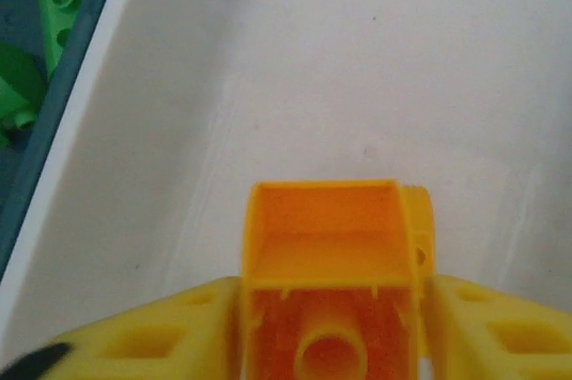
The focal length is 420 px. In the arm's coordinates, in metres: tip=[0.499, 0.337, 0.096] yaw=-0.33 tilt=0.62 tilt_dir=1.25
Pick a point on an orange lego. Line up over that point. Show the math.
Orange lego: pixel (333, 288)
Spot straight below the gripper: (335, 298)
Gap right in the image ≈ 0.000 m
Gap up in the image ≈ 0.004 m
Image right, in the arm's axes = (cos(yaw), sin(yaw)) = (cos(-0.33), sin(-0.33)) = (0.946, -0.324)
Image up, in the arm's axes = (-sin(yaw), cos(yaw)) = (0.324, 0.946)
Move = gap right · image right + gap up · image up = 0.000 · (0.946, -0.324) + 0.004 · (0.324, 0.946) = (0.001, 0.004) m
Target = tip + move = (0.499, 0.337) + (0.001, 0.004) = (0.500, 0.341) m
Distance to move = √(0.001² + 0.004²) = 0.004 m
Lined up to begin with (within 0.02 m)? 0.004 < 0.02, so yes
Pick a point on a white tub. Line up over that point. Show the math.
White tub: pixel (419, 43)
Spot straight below the gripper: (335, 298)
Gap right in the image ≈ 0.035 m
Gap up in the image ≈ 0.088 m
Image right, in the arm's axes = (cos(yaw), sin(yaw)) = (cos(-0.33), sin(-0.33)) = (0.946, -0.324)
Image up, in the arm's axes = (-sin(yaw), cos(yaw)) = (0.324, 0.946)
Move = gap right · image right + gap up · image up = 0.035 · (0.946, -0.324) + 0.088 · (0.324, 0.946) = (0.062, 0.072) m
Target = tip + move = (0.499, 0.337) + (0.062, 0.072) = (0.561, 0.409) m
Distance to move = √(0.062² + 0.072²) = 0.095 m
Lined up to begin with (within 0.02 m)? 0.095 ≥ 0.02, so no
